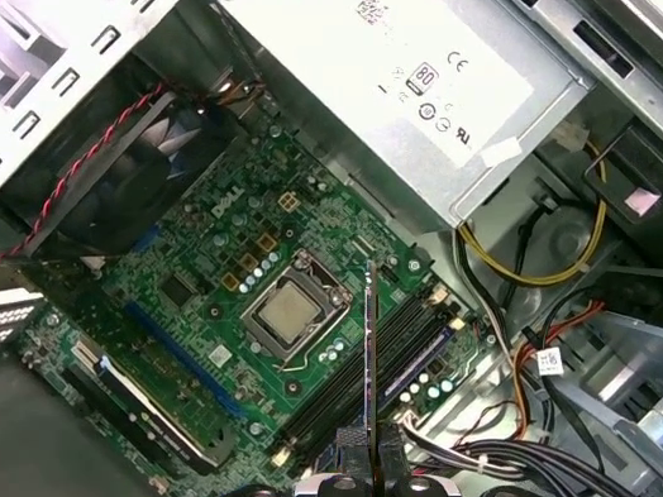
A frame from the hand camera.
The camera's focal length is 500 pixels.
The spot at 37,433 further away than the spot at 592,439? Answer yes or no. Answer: yes
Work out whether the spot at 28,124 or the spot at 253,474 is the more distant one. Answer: spot at 253,474
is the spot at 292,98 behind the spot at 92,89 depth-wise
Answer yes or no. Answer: yes
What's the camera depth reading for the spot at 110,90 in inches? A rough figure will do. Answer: 8
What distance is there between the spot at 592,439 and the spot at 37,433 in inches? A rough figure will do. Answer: 13
